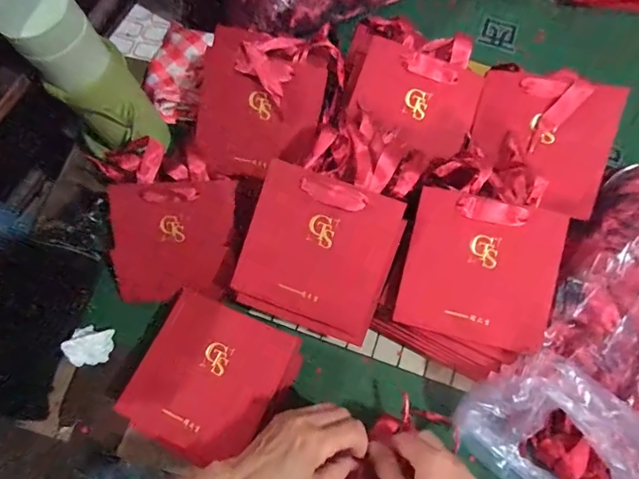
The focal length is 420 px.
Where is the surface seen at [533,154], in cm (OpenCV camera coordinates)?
(22.8, -9.0, 44.2)

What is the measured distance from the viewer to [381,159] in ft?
1.344

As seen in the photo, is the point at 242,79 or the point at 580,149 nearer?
the point at 580,149

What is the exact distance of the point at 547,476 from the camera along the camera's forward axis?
429 mm

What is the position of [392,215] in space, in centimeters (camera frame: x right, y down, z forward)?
(7.2, -2.4, 40.5)

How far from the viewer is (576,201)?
417 mm

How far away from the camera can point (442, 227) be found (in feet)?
1.350

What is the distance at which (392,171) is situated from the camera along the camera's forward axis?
0.407m

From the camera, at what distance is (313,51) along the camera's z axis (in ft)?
1.569

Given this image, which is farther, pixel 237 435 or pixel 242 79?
pixel 242 79

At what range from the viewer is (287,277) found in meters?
0.413

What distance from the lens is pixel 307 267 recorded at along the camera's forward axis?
41.1cm

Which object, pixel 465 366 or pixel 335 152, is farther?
pixel 335 152

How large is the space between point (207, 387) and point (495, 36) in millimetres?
634

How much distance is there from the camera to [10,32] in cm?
34.7

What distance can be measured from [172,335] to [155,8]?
1.430ft

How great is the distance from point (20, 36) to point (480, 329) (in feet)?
1.580

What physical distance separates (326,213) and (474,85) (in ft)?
0.738

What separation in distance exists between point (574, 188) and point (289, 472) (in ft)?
1.246

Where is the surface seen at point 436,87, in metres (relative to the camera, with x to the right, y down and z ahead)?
(0.130, -0.169, 0.459)

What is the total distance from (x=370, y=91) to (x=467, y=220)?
0.585 ft
